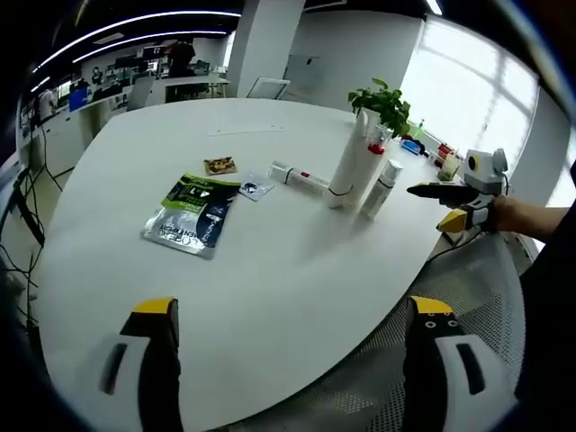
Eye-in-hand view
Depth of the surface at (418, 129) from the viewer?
Estimated at 1323 mm.

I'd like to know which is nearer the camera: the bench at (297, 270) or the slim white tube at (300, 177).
The bench, by the look of it.

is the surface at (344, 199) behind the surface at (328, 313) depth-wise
yep

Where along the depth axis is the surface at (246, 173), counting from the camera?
It's about 373 mm away.

